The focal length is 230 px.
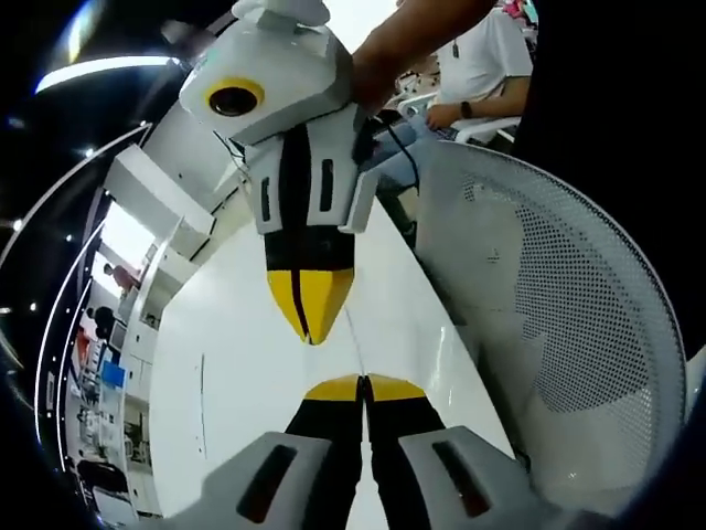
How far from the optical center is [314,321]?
0.413 ft

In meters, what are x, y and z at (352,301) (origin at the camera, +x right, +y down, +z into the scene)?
(-0.010, 0.054, 0.362)

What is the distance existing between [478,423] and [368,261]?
11.54 inches

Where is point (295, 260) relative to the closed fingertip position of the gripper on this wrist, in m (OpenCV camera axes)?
(-0.033, -0.054, 0.004)

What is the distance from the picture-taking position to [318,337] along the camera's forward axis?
12.8 cm

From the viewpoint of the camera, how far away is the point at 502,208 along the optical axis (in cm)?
17.8

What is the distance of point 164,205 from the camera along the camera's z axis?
2849mm

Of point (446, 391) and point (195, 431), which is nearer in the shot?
point (446, 391)

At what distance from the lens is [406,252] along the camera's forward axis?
1.184 ft

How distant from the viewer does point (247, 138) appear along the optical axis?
0.379 ft

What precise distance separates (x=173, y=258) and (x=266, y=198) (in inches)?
135.55

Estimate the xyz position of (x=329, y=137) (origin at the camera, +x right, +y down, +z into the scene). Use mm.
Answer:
(-15, -66, 105)

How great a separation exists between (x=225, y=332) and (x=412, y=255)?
0.479m

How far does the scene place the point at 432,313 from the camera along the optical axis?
0.287m

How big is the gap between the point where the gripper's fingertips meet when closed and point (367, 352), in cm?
19.1

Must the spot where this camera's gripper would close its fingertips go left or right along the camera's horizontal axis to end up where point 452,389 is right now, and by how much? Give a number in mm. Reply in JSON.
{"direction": "right", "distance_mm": 109}

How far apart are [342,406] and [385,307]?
0.254m

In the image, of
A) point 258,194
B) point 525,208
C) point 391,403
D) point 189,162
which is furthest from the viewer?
point 189,162

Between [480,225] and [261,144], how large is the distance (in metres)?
0.208

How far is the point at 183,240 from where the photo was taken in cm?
323.6

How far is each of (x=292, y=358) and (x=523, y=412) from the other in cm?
34.8

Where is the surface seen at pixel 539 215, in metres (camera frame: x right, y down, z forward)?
(0.145, -0.041, 0.141)

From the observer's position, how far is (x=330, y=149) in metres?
0.106

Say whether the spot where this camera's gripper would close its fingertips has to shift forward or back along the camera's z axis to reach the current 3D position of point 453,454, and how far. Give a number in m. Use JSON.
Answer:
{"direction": "back", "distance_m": 0.080}

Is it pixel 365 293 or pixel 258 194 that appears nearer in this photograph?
pixel 258 194

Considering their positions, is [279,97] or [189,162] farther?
[189,162]

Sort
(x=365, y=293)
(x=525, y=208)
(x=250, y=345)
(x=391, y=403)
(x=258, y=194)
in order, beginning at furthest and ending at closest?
(x=250, y=345), (x=365, y=293), (x=525, y=208), (x=258, y=194), (x=391, y=403)
